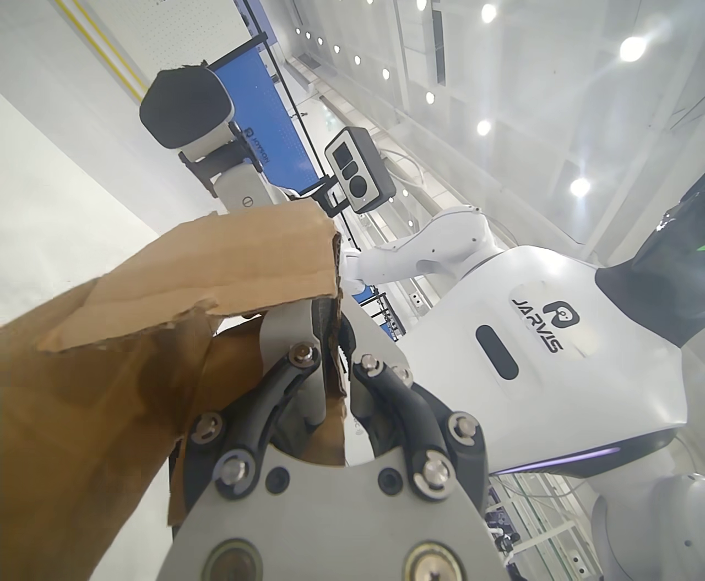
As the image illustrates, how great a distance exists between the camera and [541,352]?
0.270 m

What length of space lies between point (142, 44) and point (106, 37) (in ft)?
0.852

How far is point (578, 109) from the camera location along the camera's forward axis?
3.062 m

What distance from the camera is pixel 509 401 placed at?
284 mm

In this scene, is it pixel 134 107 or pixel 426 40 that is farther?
pixel 426 40

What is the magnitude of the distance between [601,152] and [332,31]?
5.885 meters

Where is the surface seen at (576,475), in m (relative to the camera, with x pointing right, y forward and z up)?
(0.282, 0.284, -0.212)

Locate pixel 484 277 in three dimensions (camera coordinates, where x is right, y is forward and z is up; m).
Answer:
(0.206, 0.362, 0.025)

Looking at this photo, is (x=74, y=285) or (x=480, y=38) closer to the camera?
(x=74, y=285)

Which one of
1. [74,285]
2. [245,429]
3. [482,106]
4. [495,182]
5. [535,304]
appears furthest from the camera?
[495,182]

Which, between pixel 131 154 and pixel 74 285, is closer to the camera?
pixel 74 285

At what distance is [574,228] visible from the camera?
402.0 cm

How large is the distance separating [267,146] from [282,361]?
3124 mm

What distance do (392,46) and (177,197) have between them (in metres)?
5.151

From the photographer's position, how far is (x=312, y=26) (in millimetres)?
5590

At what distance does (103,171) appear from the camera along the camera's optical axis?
4.635 feet

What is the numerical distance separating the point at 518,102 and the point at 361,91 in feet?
12.244

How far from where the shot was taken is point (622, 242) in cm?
344.7

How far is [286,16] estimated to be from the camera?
17.344 ft

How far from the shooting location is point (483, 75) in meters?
3.776

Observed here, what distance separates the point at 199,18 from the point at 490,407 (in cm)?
297.2

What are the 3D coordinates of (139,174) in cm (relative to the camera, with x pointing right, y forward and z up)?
(-134.2, 171.2, 82.0)

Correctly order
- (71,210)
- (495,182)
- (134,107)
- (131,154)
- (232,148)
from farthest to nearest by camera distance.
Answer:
(495,182) → (134,107) → (131,154) → (71,210) → (232,148)
